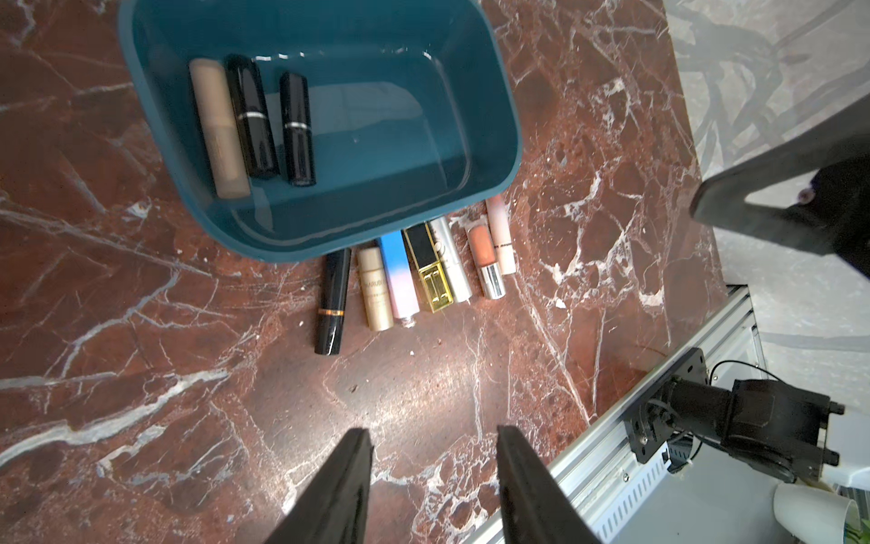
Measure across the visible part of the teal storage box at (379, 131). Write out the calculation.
Actual size ≈ 25.1 cm
Opposite edges: (152, 131), (519, 131)
Size in pixels = 519 − 152 = 367 px
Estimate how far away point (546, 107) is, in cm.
37.1
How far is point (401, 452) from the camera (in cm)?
26.9
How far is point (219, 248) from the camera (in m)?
0.218
